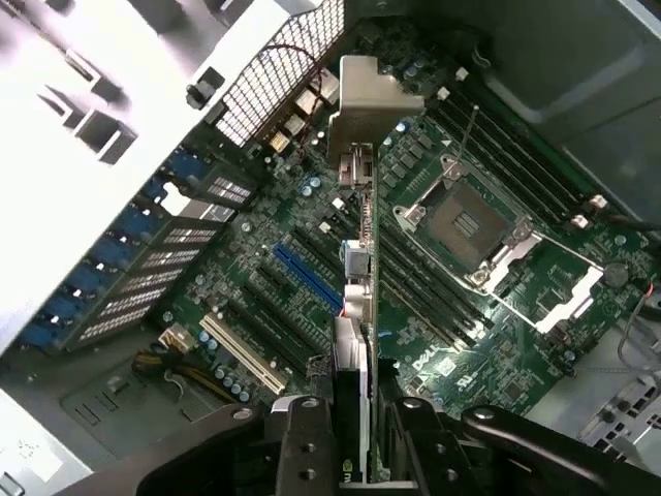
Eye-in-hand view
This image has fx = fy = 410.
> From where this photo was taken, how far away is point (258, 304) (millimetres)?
Looks like 337 mm.
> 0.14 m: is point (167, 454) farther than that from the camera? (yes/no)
No.
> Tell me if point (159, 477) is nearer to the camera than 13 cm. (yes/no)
Yes.
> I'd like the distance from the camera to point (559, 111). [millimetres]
Point (559, 111) sits about 287 mm away.
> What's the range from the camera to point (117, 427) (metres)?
I'd estimate 0.231 m.
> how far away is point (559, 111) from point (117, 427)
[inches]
Estimated: 13.9 in.
